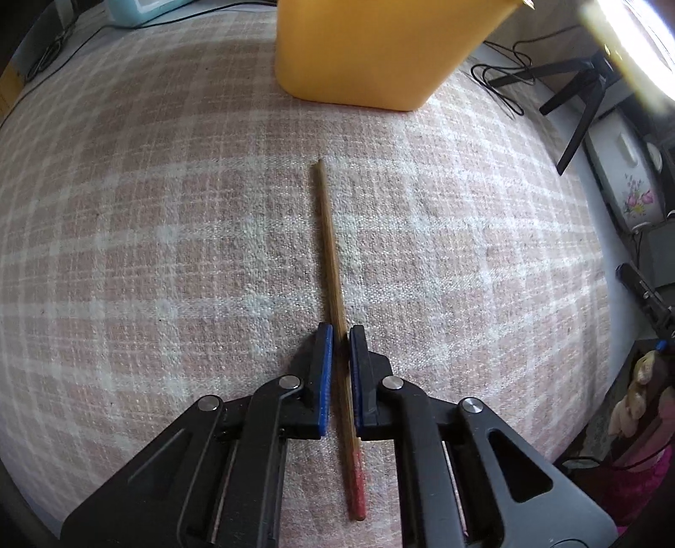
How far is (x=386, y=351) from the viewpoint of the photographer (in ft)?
0.429

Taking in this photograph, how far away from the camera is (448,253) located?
15.3cm

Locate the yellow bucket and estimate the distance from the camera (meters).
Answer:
(379, 55), 0.110 meters

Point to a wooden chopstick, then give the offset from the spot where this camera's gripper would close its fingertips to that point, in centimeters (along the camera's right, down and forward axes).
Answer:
(329, 244), offset (-0.5, -4.6, 0.3)

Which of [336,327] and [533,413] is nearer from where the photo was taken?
[336,327]

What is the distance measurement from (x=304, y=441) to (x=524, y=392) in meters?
0.171

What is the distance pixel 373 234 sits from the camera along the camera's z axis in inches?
5.62

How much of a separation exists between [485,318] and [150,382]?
0.203 metres

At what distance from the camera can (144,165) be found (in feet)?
0.381

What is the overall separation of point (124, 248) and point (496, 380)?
0.247 meters

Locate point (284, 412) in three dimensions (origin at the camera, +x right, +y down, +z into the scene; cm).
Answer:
(-1.6, 4.3, 6.8)

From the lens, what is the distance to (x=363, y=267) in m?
0.137

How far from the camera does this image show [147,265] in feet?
0.355

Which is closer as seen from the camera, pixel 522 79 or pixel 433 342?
pixel 433 342

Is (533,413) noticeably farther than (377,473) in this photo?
Yes

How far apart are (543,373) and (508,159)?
0.661ft

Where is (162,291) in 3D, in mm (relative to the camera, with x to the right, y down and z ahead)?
(-88, 12, 109)

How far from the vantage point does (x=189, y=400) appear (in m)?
0.101

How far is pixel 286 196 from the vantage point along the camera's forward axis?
134 mm
